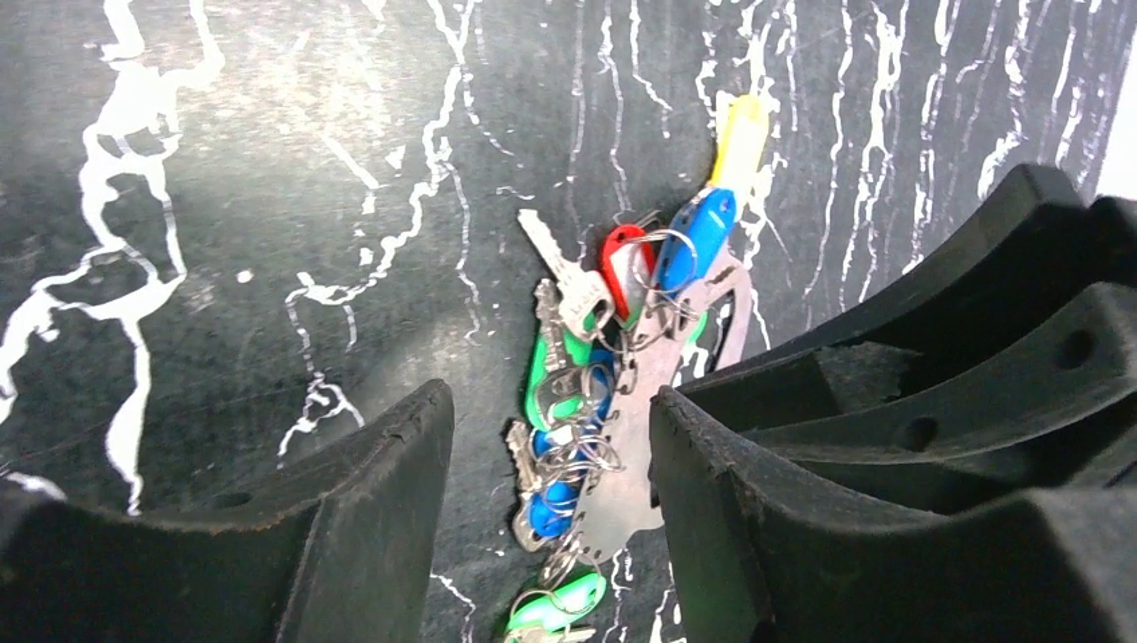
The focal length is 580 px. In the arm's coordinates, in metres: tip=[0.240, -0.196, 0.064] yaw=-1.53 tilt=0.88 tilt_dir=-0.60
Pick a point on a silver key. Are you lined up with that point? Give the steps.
Silver key: at (586, 298)
Going straight down, the gripper lands at: (461, 354)
Error right in the picture ≈ 0.047 m
Error up in the picture ≈ 0.015 m
Picture right, in the arm's axes = (cos(yaw), sin(yaw)) = (cos(-1.53), sin(-1.53)) = (0.041, -0.999)
Picture up, in the arm's axes = (-sin(yaw), cos(yaw)) = (0.999, 0.041)
Move = error right × picture right + error up × picture up = 0.047 × (0.041, -0.999) + 0.015 × (0.999, 0.041) = (0.017, -0.046) m
Target = tip + move = (0.240, -0.196) + (0.017, -0.046) = (0.257, -0.242) m
Length of the move = √(0.017² + (-0.046)²) = 0.049 m
Lined up (within 0.02 m)? 0.049 ≥ 0.02, so no
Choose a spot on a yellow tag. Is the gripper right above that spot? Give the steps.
Yellow tag: at (744, 133)
Going straight down, the gripper lands at: (461, 354)
Error right in the picture ≈ 0.128 m
Error up in the picture ≈ 0.077 m
Picture right, in the arm's axes = (cos(yaw), sin(yaw)) = (cos(-1.53), sin(-1.53)) = (0.041, -0.999)
Picture up, in the arm's axes = (-sin(yaw), cos(yaw)) = (0.999, 0.041)
Move = error right × picture right + error up × picture up = 0.128 × (0.041, -0.999) + 0.077 × (0.999, 0.041) = (0.082, -0.125) m
Target = tip + move = (0.240, -0.196) + (0.082, -0.125) = (0.322, -0.321) m
Length of the move = √(0.082² + (-0.125)²) = 0.149 m
Lined up (within 0.02 m)? 0.149 ≥ 0.02, so no
